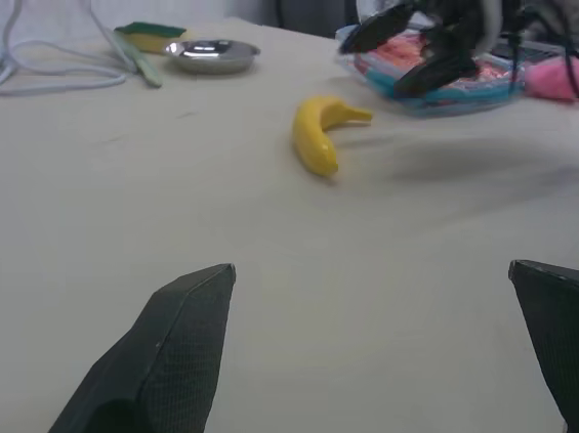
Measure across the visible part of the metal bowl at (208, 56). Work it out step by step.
Physical size ≈ 11.9 cm
Edge pixels: (168, 56), (255, 56)
Apparent size = 255 - 168 = 87 px
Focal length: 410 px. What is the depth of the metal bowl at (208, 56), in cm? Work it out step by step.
Depth = focal length × physical size / apparent size = 410 × 11.9 / 87 = 56.1 cm
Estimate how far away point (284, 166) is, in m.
0.364
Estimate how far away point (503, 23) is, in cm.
30.2
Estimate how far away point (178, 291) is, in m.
0.075
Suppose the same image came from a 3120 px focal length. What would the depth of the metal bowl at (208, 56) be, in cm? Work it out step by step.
Depth = focal length × physical size / apparent size = 3120 × 11.9 / 87 = 426.8 cm
